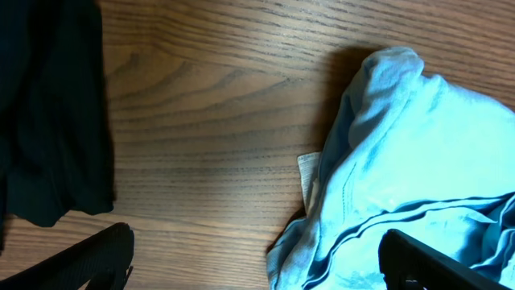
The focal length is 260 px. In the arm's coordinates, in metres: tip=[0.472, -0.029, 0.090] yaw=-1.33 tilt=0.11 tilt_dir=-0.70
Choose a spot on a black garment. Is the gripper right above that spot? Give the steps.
Black garment: at (56, 153)
Spot straight below the gripper: (245, 142)
Offset right in the picture ~ -0.111 m
Offset up in the picture ~ 0.006 m, ignoring height (the point only appears below the landing spot because of the viewpoint)
Picture right, in the arm's axes = (cos(yaw), sin(yaw)) = (cos(-1.33), sin(-1.33)) = (0.238, -0.971)
Picture up, in the arm's axes = (-sin(yaw), cos(yaw)) = (0.971, 0.238)
Move = offset right * picture right + offset up * picture up = -0.111 * (0.238, -0.971) + 0.006 * (0.971, 0.238) = (-0.021, 0.109) m
New position = tip + move = (0.472, -0.029) + (-0.021, 0.109) = (0.451, 0.080) m
Distance to move = sqrt((-0.021)**2 + 0.109**2) = 0.111 m
Lined up (within 0.02 m)? 0.111 >= 0.02, so no
